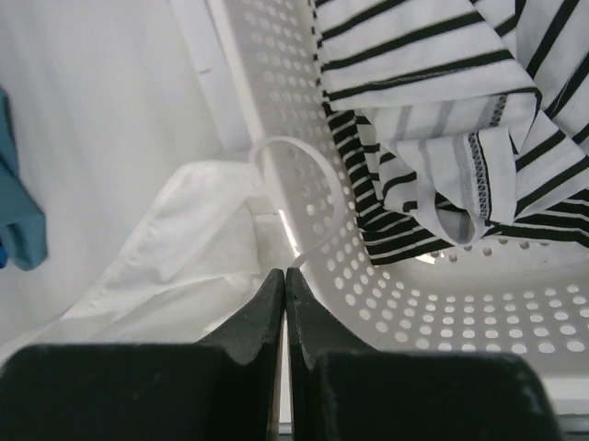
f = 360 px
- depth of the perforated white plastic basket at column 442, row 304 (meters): 0.232
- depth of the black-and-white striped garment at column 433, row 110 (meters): 0.177
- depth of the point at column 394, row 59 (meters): 0.182
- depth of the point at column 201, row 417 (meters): 0.030
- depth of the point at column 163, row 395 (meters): 0.031
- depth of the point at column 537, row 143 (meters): 0.160
